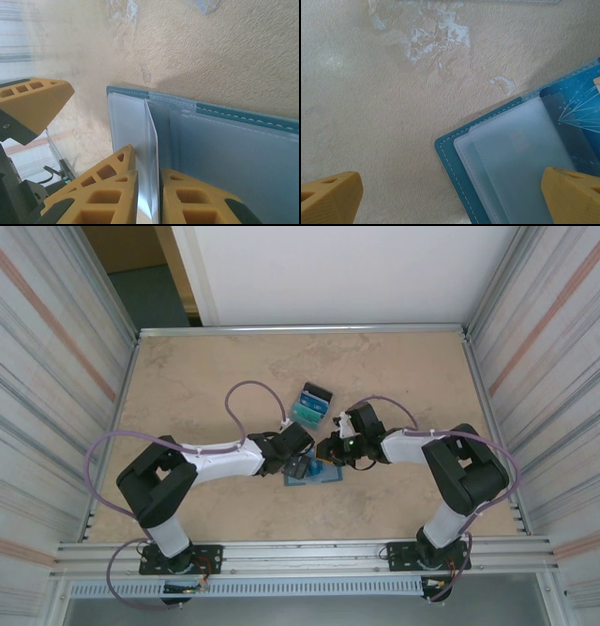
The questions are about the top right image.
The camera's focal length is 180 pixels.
- In this picture, how far from the camera is the blue credit card at pixel [581, 107]?
- About 0.096 m
- For alignment with the blue credit card at pixel [581, 107], is a left correction of the hand required? Answer yes or no.
- No
- I'm the arm. In my wrist camera, how far is the blue credit card at pixel [581, 107] above or below where I'm pointing?
- 0.031 m up
